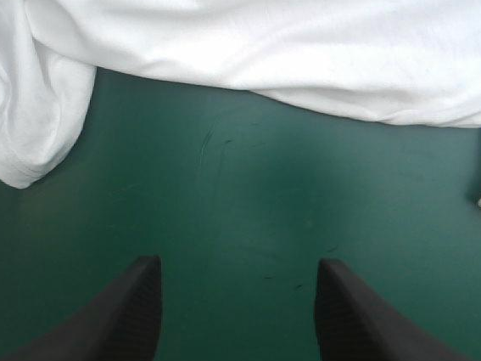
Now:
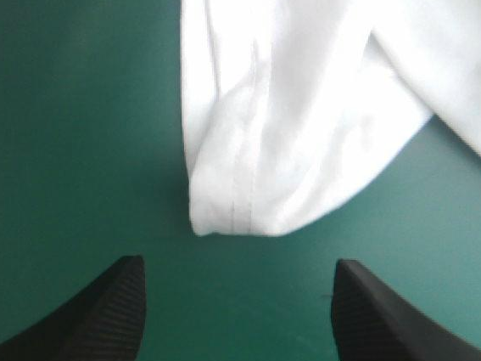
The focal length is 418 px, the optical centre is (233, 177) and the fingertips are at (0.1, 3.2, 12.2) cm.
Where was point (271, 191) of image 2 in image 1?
[20, 139]
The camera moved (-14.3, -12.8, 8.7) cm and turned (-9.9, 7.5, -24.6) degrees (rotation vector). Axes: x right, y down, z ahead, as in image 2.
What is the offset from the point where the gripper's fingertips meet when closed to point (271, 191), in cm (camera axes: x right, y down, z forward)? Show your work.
Match in image 1: (20, 139)
Lens distortion: small
Without the rotation = (20, 139) rotated by (9.9, -7.5, 24.6) degrees = (-9, -51)
Disparity in x = -9 - 271 = -280 px
Pixels from centre = -9 - 233 = -242 px
Depth = (focal length · move right - pixels from centre · move ahead) / disparity = (418 · (-14.3) - (-242) · 8.7) / (-280) = (-5977.4 - (-2105.4)) / (-280) = -3872 / (-280) = 13.8 cm
Right of the camera = (x - centre x) · depth / focal length = (271 - 233) · 13.8 / 418 = 1.3 cm
Down from the camera = (y - centre y) · depth / focal length = (191 - 177) · 13.8 / 418 = 0.5 cm
Offset = (right, down, depth) - fingertips = (1.3, 0.5, 13.8) - (0.1, 3.2, 12.2) = (1.2, -2.7, 1.6) cm
Between the fingers? no
